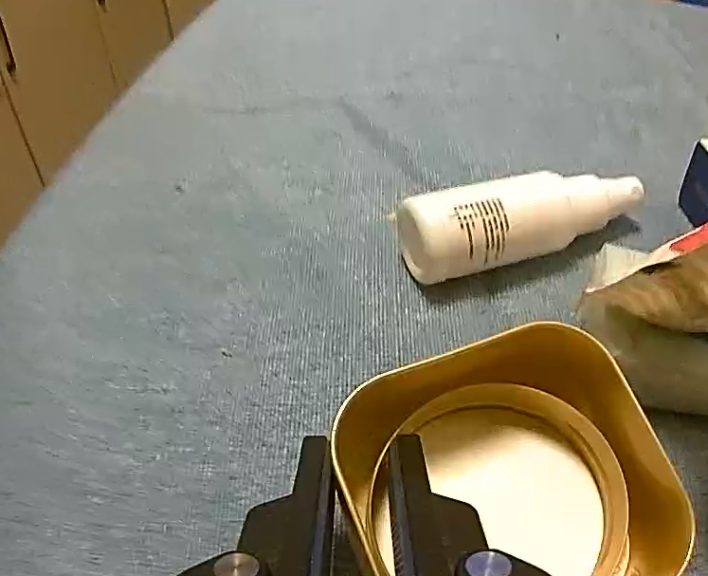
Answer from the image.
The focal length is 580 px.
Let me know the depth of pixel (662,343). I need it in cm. 15 centimeters
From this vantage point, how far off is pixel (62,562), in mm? 132 millimeters
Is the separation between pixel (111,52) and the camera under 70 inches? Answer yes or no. yes
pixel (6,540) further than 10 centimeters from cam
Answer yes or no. yes
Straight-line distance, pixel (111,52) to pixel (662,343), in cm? 149 centimeters
